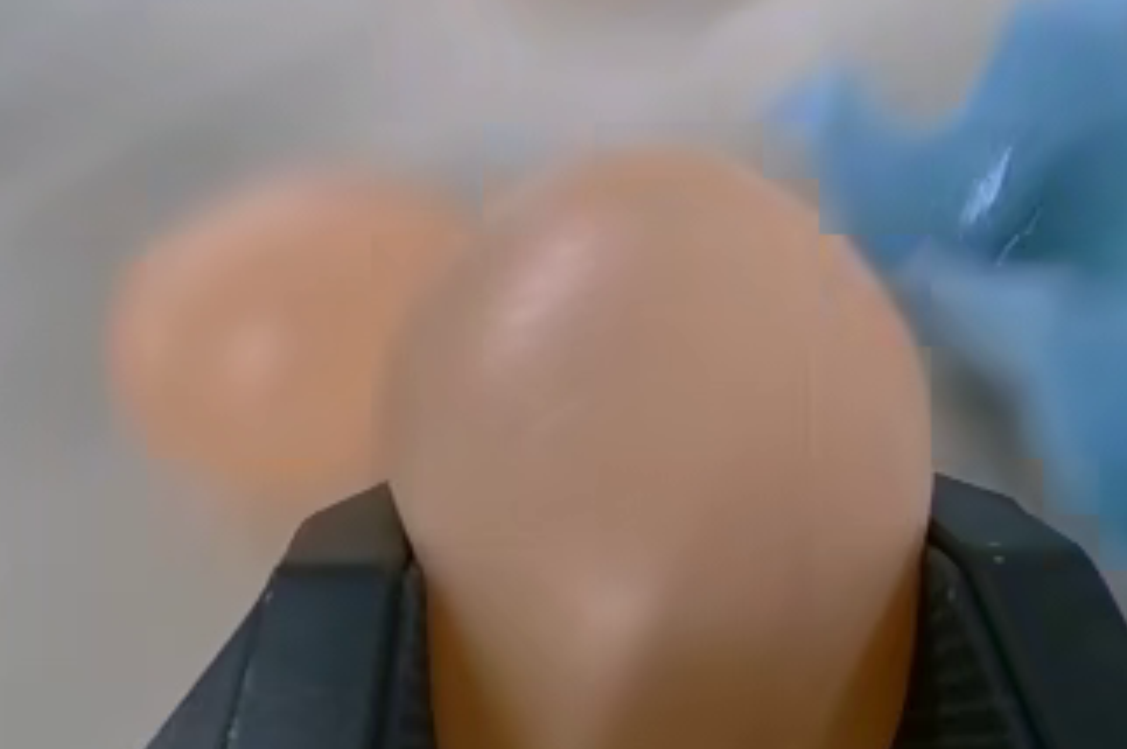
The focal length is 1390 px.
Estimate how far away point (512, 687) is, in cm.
7.9
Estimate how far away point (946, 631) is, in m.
0.077
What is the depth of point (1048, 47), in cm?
19.4
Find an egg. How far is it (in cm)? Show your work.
Location: (659, 393)
Endpoints: (418, 552), (930, 457)
Span in the image = sqrt((930 - 418)^2 + (552 - 457)^2) = 521 px
Real span: about 3.1 cm
Depth = focal length * real span / span in the image = 1390 * 3.1 / 521 = 8.3 cm
